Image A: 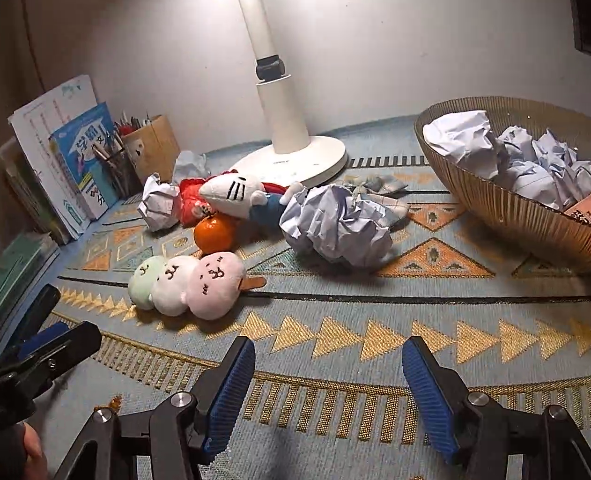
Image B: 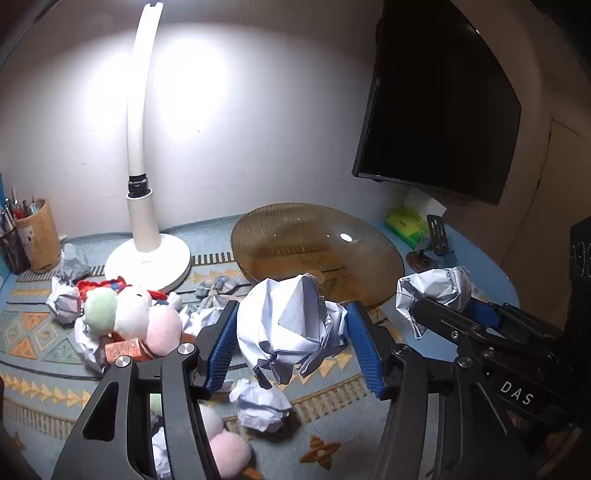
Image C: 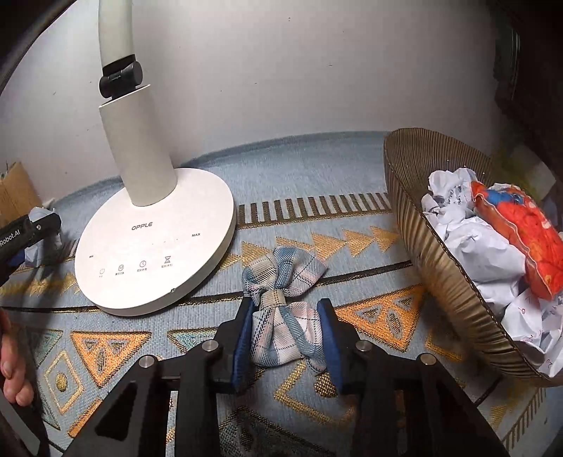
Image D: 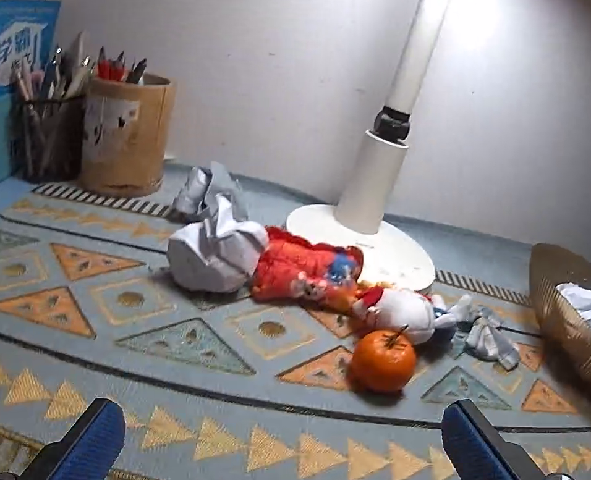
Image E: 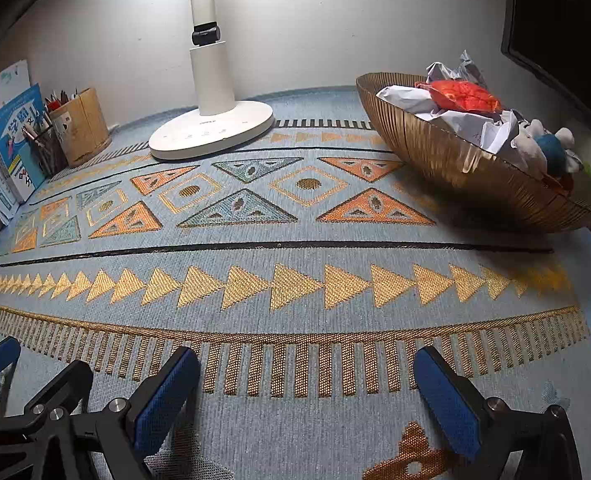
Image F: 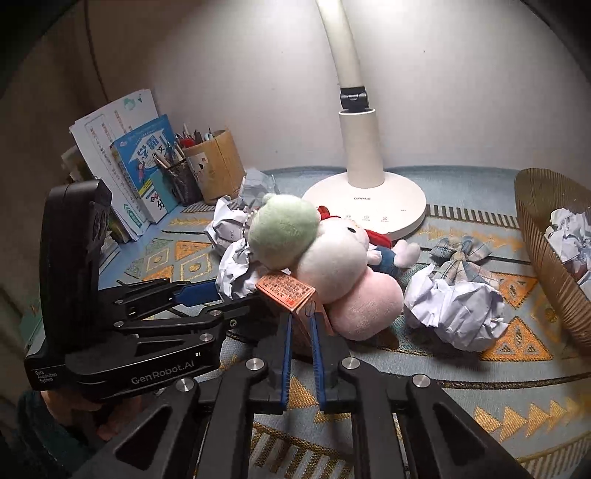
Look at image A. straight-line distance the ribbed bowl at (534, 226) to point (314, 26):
36.1 centimeters
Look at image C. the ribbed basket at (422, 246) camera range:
8.6 centimeters
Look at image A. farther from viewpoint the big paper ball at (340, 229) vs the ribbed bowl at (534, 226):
the big paper ball
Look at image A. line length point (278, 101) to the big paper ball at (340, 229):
22.7 centimeters
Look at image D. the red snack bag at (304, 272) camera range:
27.5 centimeters
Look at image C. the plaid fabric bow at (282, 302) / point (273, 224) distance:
7.4 centimeters
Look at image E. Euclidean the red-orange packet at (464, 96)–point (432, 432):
19.2 centimeters
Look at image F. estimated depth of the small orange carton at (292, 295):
12.5 centimeters
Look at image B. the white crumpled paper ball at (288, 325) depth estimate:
9.3 centimeters
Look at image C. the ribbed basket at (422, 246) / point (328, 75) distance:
19.8 centimeters
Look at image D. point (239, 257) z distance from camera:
24.8 centimeters
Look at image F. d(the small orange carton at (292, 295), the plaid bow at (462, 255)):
15.1 centimeters
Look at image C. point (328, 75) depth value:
16.8 centimeters
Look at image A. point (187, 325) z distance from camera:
19.7 centimeters
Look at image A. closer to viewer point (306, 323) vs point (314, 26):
point (306, 323)
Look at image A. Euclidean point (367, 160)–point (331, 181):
6.0 centimeters
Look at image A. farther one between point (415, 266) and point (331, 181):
point (331, 181)
